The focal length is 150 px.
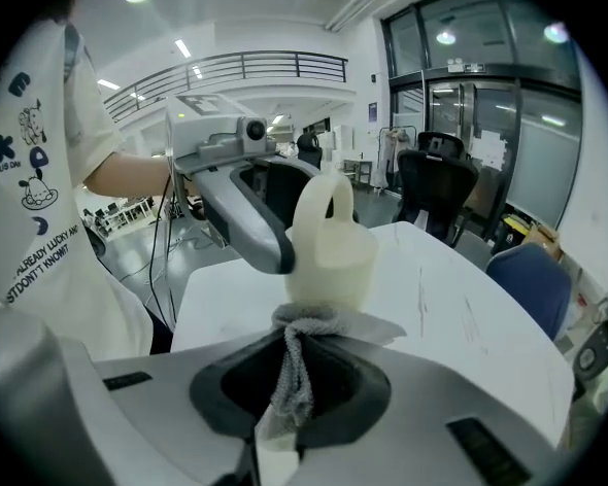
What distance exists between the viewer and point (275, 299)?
0.884 feet

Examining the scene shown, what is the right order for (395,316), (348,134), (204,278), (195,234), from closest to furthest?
(395,316) → (204,278) → (195,234) → (348,134)

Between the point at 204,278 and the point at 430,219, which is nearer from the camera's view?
the point at 204,278

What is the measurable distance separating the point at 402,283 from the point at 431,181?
34.94 inches

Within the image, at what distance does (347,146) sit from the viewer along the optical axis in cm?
388.6

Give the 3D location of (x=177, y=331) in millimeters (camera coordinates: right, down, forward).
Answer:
(-224, 154, 202)

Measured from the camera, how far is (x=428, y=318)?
0.21 metres

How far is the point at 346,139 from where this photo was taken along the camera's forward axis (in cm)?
379.8

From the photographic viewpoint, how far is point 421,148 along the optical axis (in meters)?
0.77

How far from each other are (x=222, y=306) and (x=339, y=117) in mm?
5583

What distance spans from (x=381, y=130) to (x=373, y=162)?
76.6 cm

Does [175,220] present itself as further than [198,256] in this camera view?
Yes

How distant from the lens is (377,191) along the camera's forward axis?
3.54 metres

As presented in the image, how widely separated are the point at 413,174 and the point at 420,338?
1039 mm

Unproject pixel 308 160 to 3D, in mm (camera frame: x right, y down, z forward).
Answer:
(45, -730, 1291)

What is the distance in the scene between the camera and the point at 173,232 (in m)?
2.47

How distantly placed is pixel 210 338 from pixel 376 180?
413.4 cm

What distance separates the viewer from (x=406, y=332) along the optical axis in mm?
196

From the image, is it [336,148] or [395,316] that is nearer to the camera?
[395,316]

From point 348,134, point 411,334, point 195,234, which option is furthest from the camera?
point 348,134

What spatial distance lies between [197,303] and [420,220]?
126.5 cm

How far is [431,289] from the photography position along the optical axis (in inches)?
10.17

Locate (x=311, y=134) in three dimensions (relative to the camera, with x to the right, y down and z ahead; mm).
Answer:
(72, -917, 1178)
